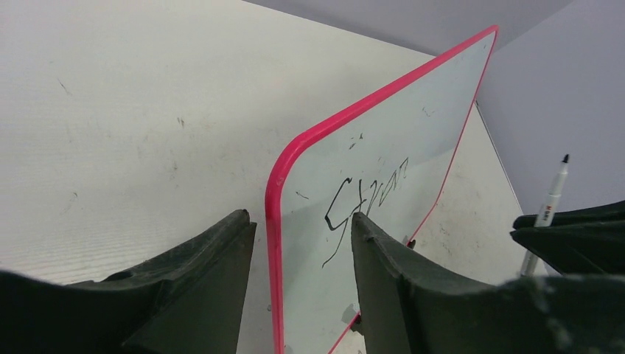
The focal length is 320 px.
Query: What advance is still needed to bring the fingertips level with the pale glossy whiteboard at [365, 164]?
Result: 6.2 centimeters
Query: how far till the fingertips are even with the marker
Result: 7.3 centimeters
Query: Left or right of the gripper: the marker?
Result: Right
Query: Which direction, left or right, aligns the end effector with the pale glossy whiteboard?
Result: Right
